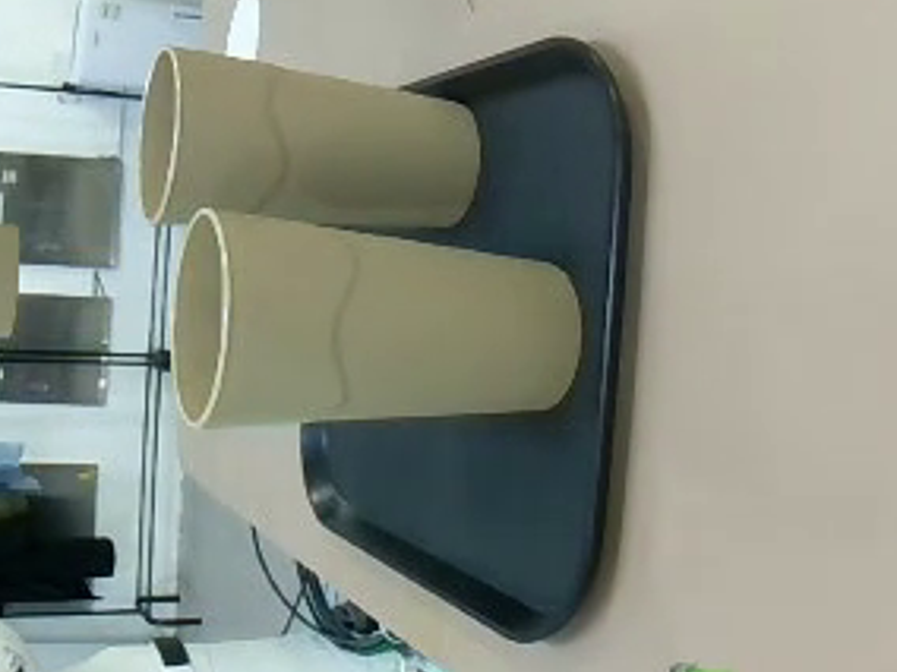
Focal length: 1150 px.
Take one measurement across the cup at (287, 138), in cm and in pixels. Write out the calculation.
Real span ≈ 16.6 cm
Edges: (143, 136), (478, 142)
Span in pixels = sqrt((478 - 143)^2 + (142 - 136)^2) = 335 px
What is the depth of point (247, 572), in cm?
375.2
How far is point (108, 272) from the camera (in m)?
4.233
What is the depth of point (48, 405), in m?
4.167
